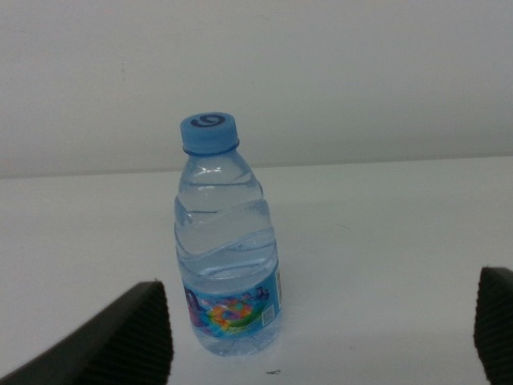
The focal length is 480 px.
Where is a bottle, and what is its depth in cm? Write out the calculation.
Location: (228, 263)
Edges: (204, 113), (244, 354)
Span in the image = sqrt((244 - 204)^2 + (354 - 113)^2) = 244 px
Real span ≈ 16.1 cm
Distance = focal length * real span / span in the image = 480 * 16.1 / 244 = 31.7 cm
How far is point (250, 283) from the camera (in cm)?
29.8
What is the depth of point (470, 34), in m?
0.575
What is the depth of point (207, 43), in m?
0.576
